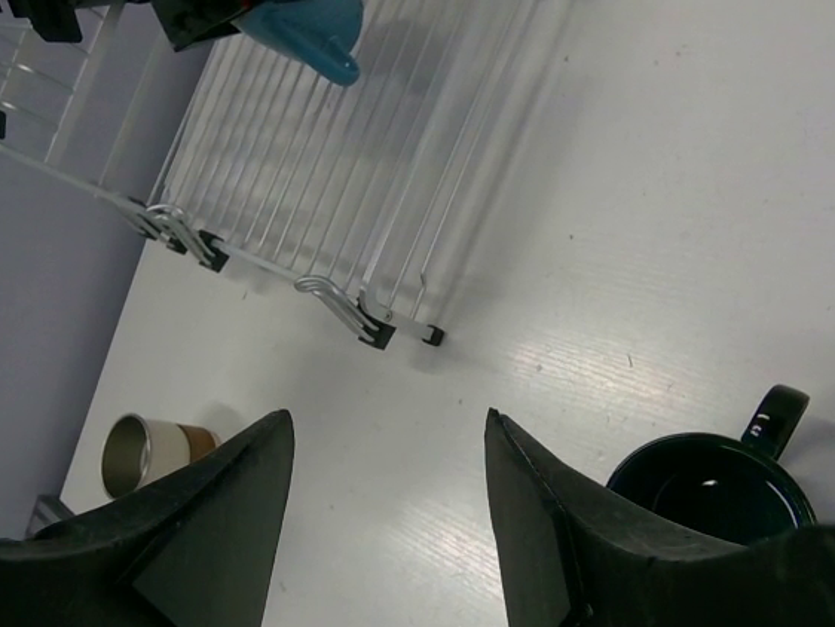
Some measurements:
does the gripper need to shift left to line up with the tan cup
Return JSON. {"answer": true}
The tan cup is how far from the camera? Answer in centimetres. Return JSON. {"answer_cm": 50.0}
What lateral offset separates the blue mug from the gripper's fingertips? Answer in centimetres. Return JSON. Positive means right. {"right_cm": -7.2}
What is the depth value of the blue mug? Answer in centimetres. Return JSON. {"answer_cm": 44.7}
